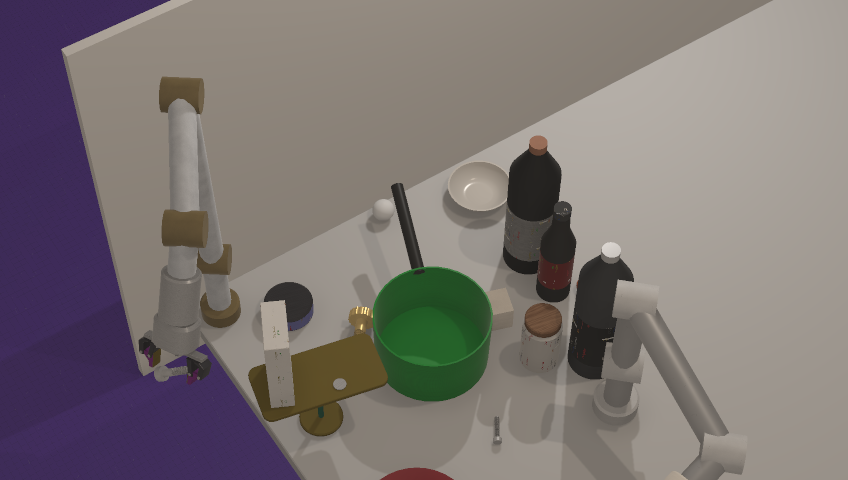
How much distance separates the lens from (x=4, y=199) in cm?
379.1

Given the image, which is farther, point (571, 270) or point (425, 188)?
point (425, 188)

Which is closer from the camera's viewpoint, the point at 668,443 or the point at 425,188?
the point at 668,443

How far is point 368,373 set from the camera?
263.7 cm

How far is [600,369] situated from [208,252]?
0.682 meters

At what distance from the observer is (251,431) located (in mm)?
3430

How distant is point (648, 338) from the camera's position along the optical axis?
2.467 meters

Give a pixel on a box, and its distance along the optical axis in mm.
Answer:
(277, 353), 2473 mm

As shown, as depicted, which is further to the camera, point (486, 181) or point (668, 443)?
point (486, 181)

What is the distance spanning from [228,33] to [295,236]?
67.5 cm

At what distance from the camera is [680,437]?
2.723m

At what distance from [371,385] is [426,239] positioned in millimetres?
421

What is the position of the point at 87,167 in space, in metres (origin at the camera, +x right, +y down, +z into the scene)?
(-0.787, -0.170, 3.850)

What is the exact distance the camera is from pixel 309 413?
8.973 ft

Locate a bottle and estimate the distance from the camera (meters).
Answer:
(530, 205), 2.760 meters

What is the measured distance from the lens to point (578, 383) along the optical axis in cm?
278.4

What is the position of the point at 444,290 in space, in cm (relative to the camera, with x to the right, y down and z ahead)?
(3.5, 8.7, 283.0)

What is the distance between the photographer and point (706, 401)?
2441 mm

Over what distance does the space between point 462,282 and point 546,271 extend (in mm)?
148
